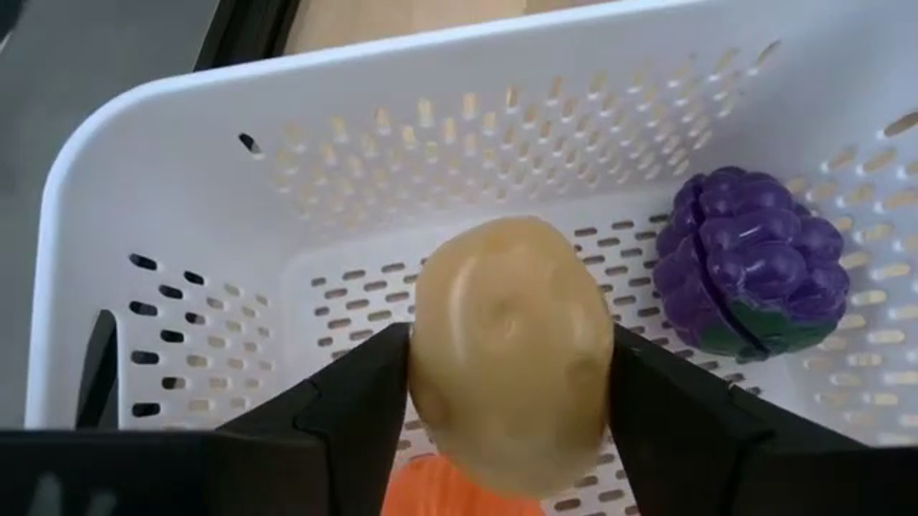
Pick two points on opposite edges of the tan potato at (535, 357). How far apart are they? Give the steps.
Physical span ≈ 3.7 cm
Edge pixels: (410, 347), (609, 363)
Span in pixels = √((609 - 410)² + (363 - 347)²) = 200 px
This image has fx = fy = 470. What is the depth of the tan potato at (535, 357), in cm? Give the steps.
Depth = focal length · physical span / span in pixels = 470 · 3.7 / 200 = 8.7 cm
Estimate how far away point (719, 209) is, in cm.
13.1
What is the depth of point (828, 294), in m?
0.12
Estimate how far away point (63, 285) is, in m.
0.08
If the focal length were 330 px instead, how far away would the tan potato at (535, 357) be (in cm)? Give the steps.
Depth = focal length · physical span / span in pixels = 330 · 3.7 / 200 = 6.1 cm
